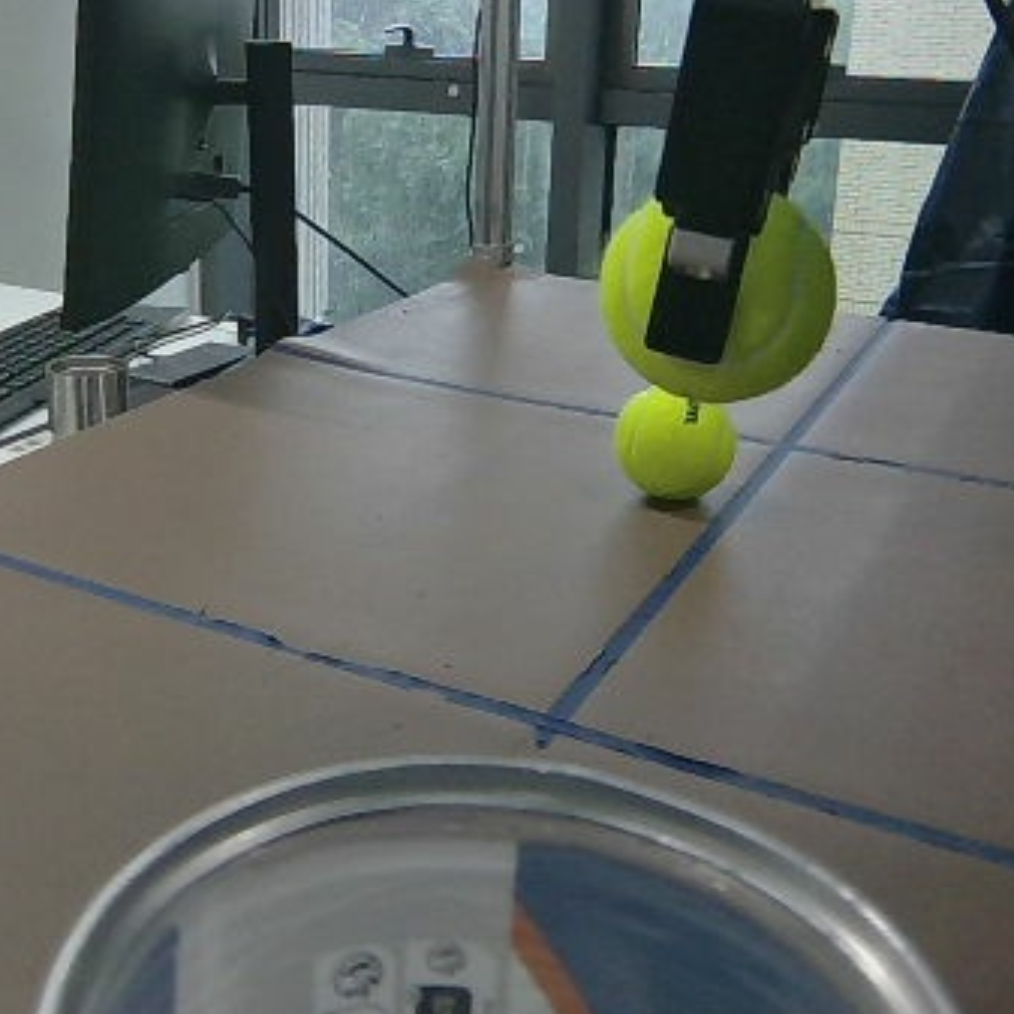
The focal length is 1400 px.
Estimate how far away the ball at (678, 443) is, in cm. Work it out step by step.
Actual span ≈ 6.6 cm
Edges: (615, 443), (735, 443)
Span in pixels = 735 − 615 = 120 px
Distance = focal length × actual span ÷ span in pixels = 1400 × 6.6 ÷ 120 = 77.0 cm
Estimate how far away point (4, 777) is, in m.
0.519
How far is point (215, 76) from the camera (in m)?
1.284
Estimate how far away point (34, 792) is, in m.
0.511
